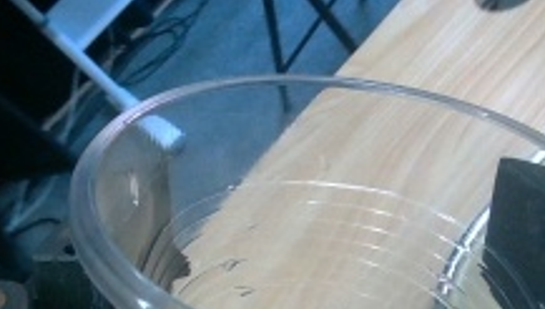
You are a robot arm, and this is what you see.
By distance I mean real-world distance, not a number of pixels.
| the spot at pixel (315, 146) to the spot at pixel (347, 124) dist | 1.0cm |
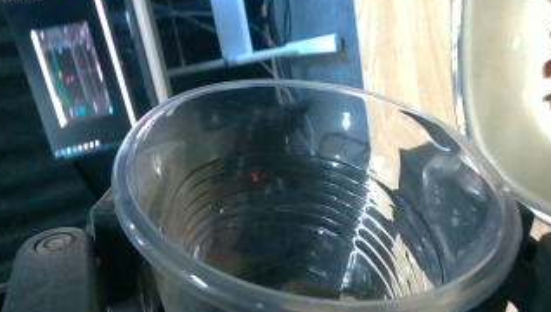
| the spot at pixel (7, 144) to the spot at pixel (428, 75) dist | 185.9cm |
